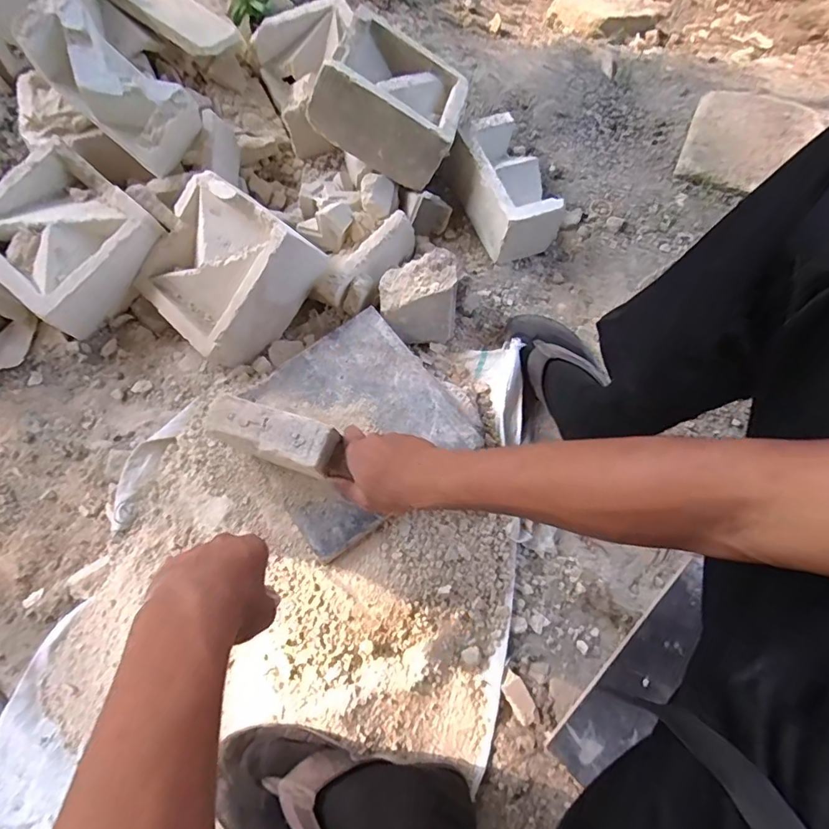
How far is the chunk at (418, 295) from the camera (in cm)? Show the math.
Edge pixels: (435, 247), (435, 343)
True size ~ 13.8 cm
Size in the image = 343 - 247 = 96 px
Focal length ~ 500 px
Depth = focal length * true size / size in the image = 500 * 13.8 / 96 = 71.9 cm
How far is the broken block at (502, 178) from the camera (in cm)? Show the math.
Edge pixels: (462, 126), (541, 253)
True size ~ 24.1 cm
Size in the image = sqrt((541 - 462)**2 + (253 - 126)**2) = 150 px
Depth = focal length * true size / size in the image = 500 * 24.1 / 150 = 80.3 cm
